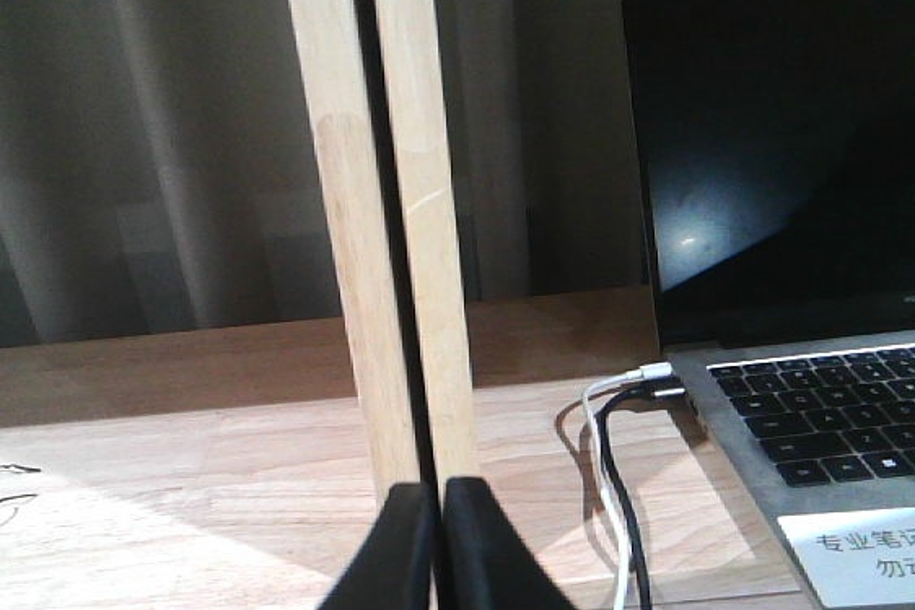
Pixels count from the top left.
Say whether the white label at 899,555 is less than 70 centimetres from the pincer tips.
yes
